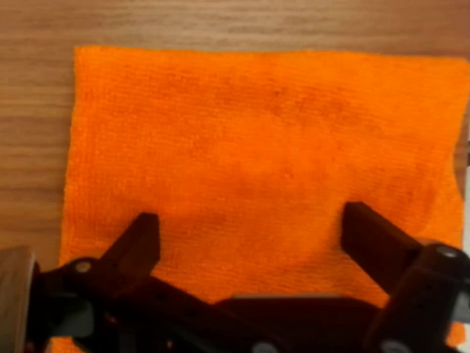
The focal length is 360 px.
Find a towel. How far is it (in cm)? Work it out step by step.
Location: (259, 122)
Opposite edges: (66, 171), (458, 181)
Apparent size = √((458 − 66)² + (181 − 171)²) = 392 px
Actual size ≈ 17.0 cm
Distance = focal length × actual size ÷ apparent size = 360 × 17.0 ÷ 392 = 15.6 cm
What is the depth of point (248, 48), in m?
0.151
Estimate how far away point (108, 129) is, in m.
0.149
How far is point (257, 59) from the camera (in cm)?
14.8
